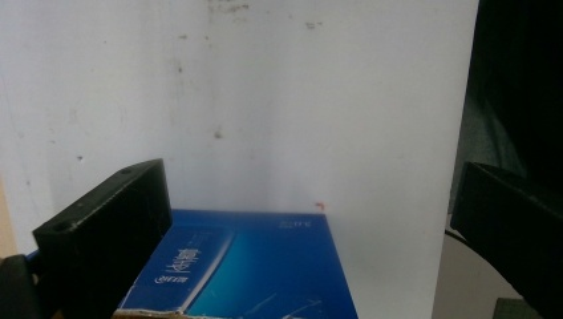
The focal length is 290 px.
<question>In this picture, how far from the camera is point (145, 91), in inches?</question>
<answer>11.7 in.</answer>
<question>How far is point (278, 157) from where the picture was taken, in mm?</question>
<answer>313 mm.</answer>
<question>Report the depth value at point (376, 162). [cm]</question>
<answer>31.4 cm.</answer>
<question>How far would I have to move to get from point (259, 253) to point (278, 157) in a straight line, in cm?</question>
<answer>10.9 cm.</answer>
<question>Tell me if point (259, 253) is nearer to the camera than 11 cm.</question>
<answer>No.</answer>
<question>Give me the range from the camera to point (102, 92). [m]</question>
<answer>0.297 m.</answer>
